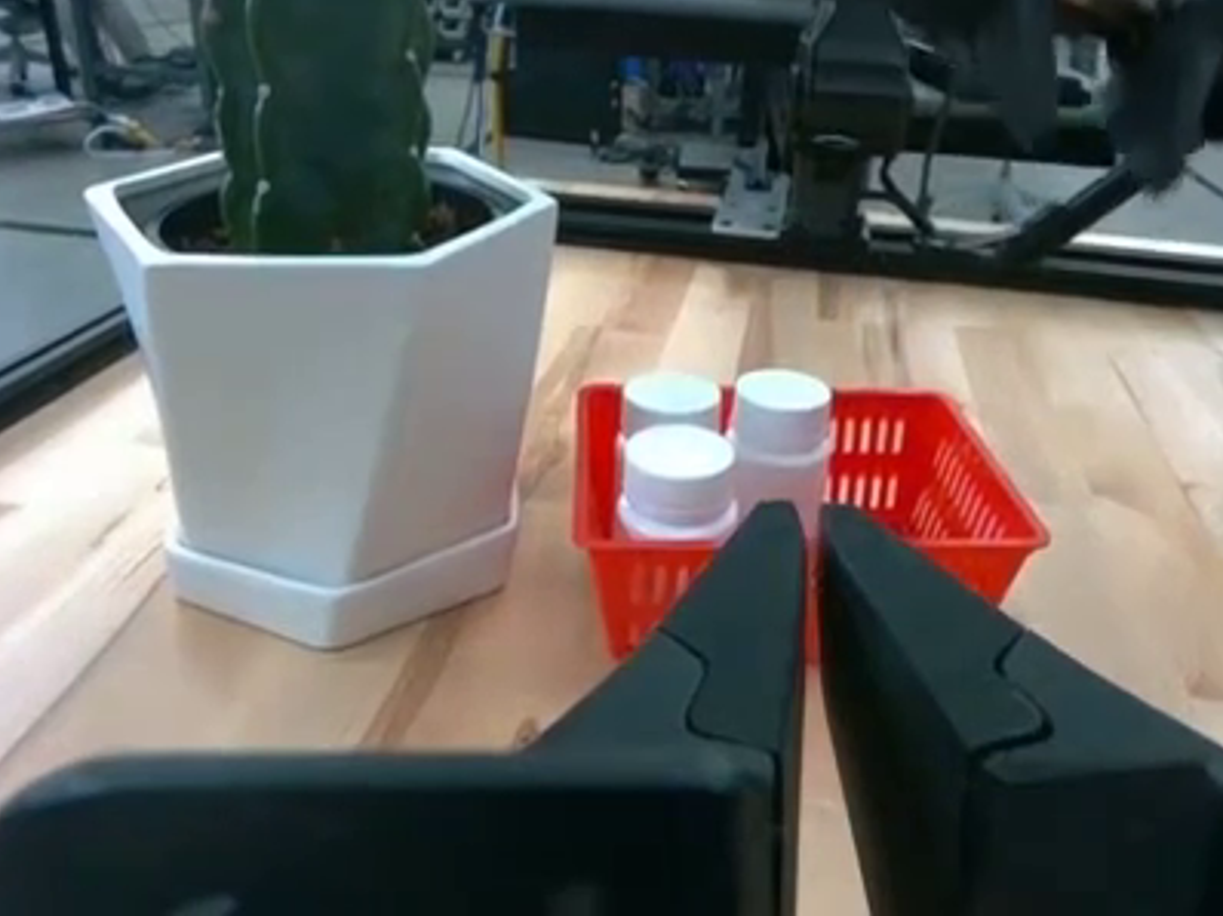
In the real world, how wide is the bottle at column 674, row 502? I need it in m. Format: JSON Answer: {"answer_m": 0.037}
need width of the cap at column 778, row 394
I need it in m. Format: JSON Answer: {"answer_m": 0.034}
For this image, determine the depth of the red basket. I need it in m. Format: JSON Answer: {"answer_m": 0.422}
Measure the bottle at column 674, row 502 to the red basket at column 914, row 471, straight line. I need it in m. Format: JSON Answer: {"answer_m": 0.127}
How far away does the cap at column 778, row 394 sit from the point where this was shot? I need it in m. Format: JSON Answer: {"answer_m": 0.373}
